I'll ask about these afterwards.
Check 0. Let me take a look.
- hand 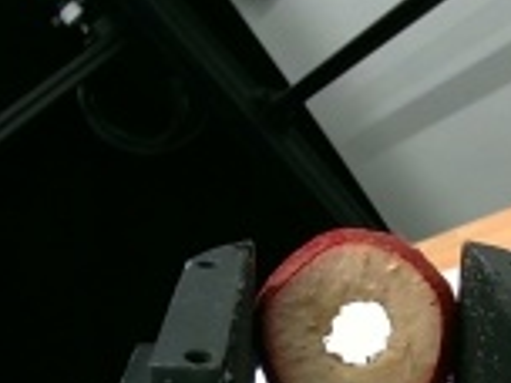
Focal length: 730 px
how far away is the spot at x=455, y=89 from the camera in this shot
I'd say 1.61m.
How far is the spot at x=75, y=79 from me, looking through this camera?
It's 1.47m away.
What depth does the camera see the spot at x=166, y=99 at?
Approximately 1.59m.
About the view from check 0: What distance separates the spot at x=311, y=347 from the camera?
Approximately 0.11m.
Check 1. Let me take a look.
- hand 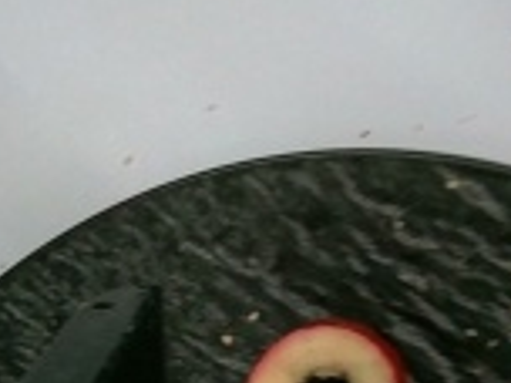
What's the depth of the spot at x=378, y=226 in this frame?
The spot at x=378, y=226 sits about 0.14m away.
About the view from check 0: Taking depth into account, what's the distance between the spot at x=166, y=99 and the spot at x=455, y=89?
Approximately 0.63m.
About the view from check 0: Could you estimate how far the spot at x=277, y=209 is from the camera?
The camera is 1.65m from the spot at x=277, y=209.
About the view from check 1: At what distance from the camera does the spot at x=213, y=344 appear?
Roughly 0.14m.
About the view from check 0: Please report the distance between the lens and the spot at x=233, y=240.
That's 1.58m.
